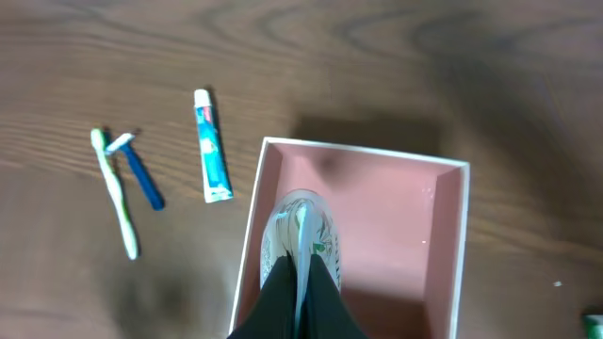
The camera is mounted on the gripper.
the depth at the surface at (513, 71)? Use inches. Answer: 14.3
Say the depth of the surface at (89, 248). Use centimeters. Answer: 41.0
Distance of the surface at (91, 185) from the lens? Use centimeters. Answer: 42.3
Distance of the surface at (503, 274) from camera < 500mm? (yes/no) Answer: Yes
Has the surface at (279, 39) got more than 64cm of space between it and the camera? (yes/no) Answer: No
